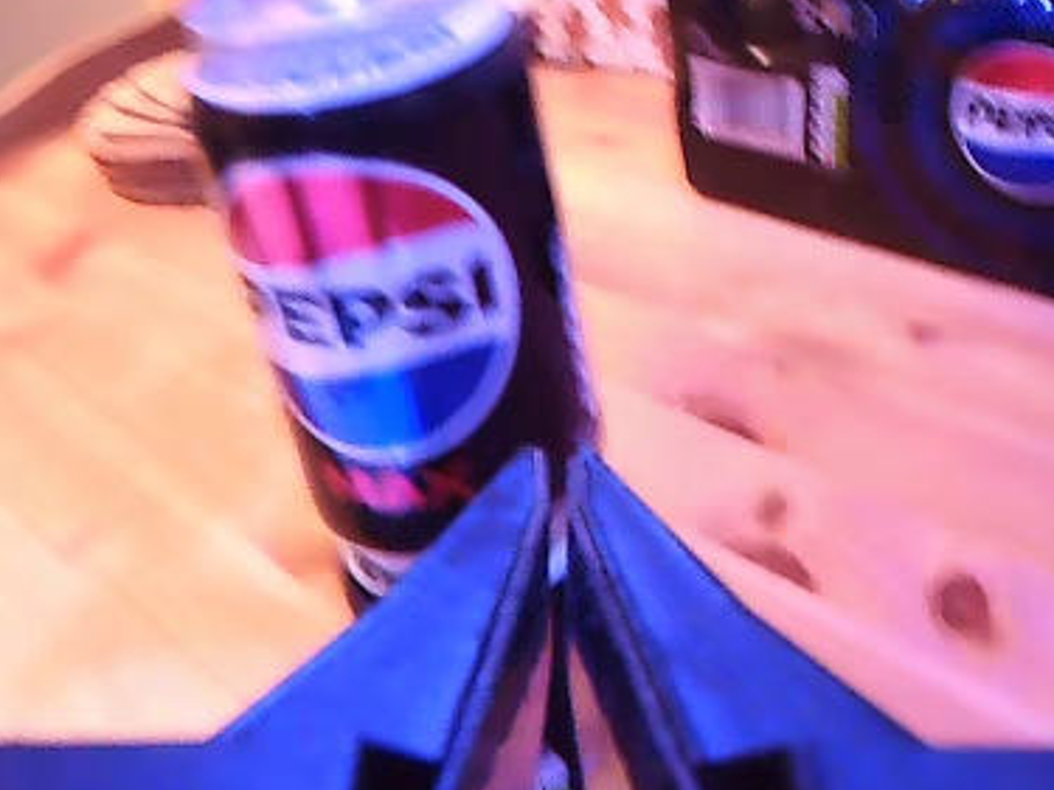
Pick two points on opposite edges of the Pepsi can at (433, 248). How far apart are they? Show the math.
Physical size ≈ 5.9 cm
Edges: (249, 298), (553, 216)
Apparent size = √((553 - 249)² + (298 - 216)²) = 315 px
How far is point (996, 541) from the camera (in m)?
0.390
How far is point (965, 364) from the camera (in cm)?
46.8
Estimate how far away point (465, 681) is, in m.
0.085
